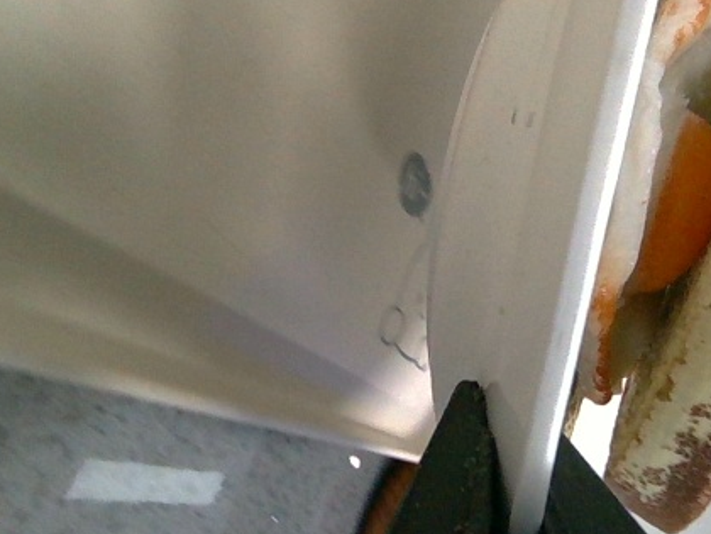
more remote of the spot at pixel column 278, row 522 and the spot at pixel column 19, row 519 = spot at pixel column 278, row 522
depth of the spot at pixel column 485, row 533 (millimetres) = 68
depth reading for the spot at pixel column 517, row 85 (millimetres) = 94
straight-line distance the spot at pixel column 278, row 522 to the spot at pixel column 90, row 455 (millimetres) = 90
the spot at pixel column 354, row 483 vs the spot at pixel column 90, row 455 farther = spot at pixel column 354, row 483
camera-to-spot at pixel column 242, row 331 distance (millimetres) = 146
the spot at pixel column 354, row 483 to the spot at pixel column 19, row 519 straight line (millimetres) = 149
